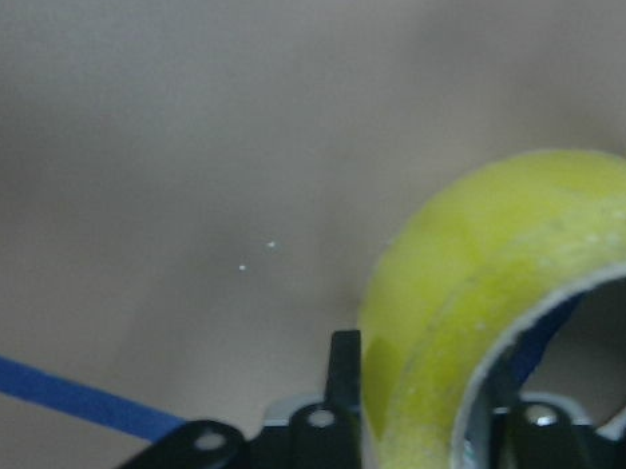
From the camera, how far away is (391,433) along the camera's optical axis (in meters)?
0.13

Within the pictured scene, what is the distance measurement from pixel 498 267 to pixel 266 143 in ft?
0.22

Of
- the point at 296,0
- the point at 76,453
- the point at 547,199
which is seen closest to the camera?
the point at 547,199

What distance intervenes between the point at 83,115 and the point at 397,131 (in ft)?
0.25

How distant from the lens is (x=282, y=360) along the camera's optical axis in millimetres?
176

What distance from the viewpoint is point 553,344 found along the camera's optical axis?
179 mm

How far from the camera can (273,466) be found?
101 mm

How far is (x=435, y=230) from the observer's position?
0.490 feet

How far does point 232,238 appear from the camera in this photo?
16.6cm

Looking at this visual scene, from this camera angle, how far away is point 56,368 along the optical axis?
6.84 inches

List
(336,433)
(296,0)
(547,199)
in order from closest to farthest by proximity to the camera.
1. (336,433)
2. (547,199)
3. (296,0)

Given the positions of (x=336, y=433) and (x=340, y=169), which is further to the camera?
(x=340, y=169)

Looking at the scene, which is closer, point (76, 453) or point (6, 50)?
point (6, 50)

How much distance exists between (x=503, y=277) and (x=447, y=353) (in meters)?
0.02

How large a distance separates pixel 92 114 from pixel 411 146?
7.9cm

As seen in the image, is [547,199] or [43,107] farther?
[43,107]

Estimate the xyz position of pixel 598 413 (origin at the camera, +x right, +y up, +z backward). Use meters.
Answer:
(0.088, -0.055, -0.187)

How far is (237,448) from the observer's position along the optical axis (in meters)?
0.11

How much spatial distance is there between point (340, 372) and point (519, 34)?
95 millimetres

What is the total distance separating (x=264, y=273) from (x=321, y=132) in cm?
4.0

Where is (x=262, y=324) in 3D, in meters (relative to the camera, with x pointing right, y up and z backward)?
(-0.014, -0.024, -0.173)

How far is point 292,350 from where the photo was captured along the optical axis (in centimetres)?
17.6

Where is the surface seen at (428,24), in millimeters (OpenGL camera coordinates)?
(29, 52, -153)
